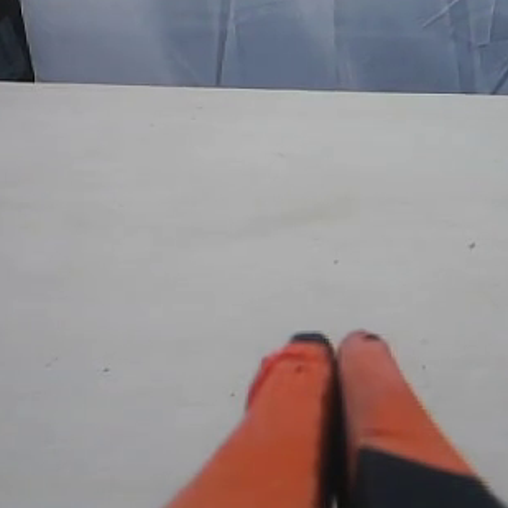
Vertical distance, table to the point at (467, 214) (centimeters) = 0
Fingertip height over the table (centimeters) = 19
